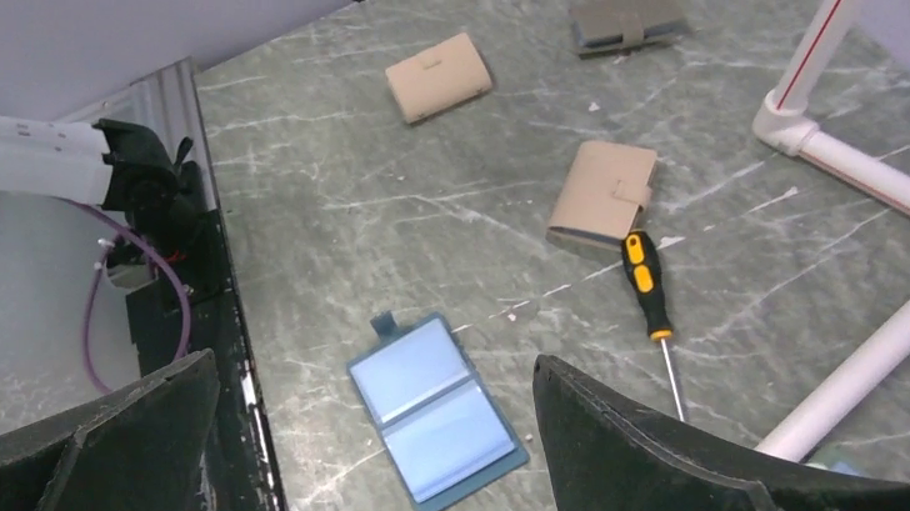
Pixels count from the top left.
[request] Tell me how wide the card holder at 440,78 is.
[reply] 4.3 inches
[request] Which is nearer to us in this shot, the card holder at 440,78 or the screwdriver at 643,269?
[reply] Closer: the screwdriver
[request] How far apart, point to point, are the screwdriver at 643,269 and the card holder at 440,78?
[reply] Estimated: 12.5 inches.
